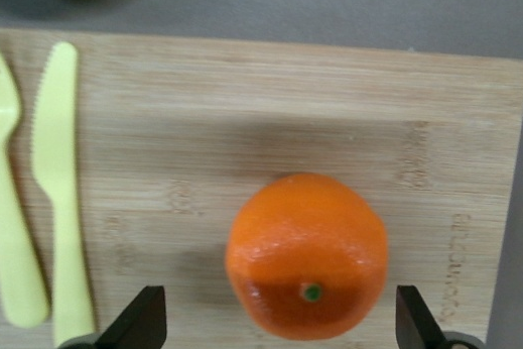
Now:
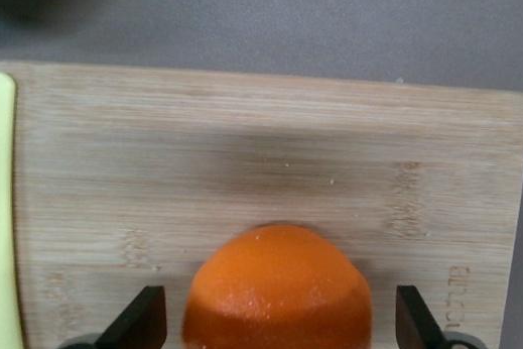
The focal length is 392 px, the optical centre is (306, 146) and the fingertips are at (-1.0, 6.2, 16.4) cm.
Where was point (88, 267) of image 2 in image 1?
[139, 213]
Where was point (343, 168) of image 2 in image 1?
[361, 127]
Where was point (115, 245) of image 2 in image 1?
[162, 193]
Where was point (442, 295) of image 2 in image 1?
[446, 239]
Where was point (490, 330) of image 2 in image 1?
[487, 270]
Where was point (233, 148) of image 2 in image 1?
[265, 109]
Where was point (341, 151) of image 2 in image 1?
[359, 111]
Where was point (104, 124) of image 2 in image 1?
[153, 87]
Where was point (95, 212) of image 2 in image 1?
[145, 164]
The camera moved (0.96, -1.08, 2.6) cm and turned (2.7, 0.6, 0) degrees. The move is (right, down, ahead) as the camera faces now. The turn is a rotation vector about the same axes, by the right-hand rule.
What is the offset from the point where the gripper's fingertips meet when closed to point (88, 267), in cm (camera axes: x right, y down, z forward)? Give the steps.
Same point in image 1: (139, 213)
Lens distortion: small
Without the rotation = (139, 213) rotated by (-2.7, -0.6, 0) degrees = (133, 233)
Parallax in x = 133 - 88 = 45 px
Pixels from centre = 133 - 306 = -173 px
Depth = (focal length × move right - pixels from centre × move ahead) / parallax = (392 × 0.96 - (-173) × 2.6) / 45 = (376.32 - (-449.8)) / 45 = 826.12 / 45 = 18.4 cm
Right of the camera ≈ -10.4 cm
Down from the camera ≈ 5.8 cm
From the fingertips = (right, down, depth) - fingertips = (-10.4, 5.8, 18.4) - (-1.0, 6.2, 16.4) = (-9.4, -0.4, 2.0) cm
Between the fingers? no
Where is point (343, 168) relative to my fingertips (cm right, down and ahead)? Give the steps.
Same point in image 1: (361, 127)
Lens distortion: small, but the point shifts too little to triangulate reliably
Depth ≈ 17.7 cm
Right of the camera = (x - centre x) × depth / focal length = (343 - 306) × 17.7 / 392 = 1.7 cm
Down from the camera = (y - centre y) × depth / focal length = (168 - 146) × 17.7 / 392 = 1.0 cm
From the fingertips = (right, down, depth) - fingertips = (1.7, 1.0, 17.7) - (-1.0, 6.2, 16.4) = (2.7, -5.2, 1.3) cm
Between the fingers? no
